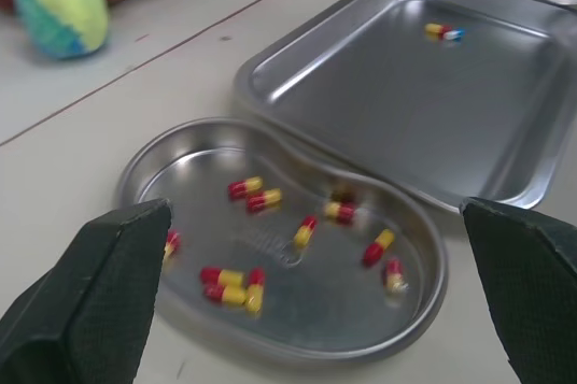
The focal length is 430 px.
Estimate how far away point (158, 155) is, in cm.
25.1
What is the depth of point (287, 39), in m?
0.335
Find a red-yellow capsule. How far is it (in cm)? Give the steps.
Location: (238, 189)
Endpoints: (228, 193), (262, 183)
Apparent size = √((262 − 228)² + (193 − 183)²) = 35 px
Actual size ≈ 2.1 cm
Depth = focal length × actual size ÷ apparent size = 430 × 2.1 ÷ 35 = 25.8 cm
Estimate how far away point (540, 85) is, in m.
0.340
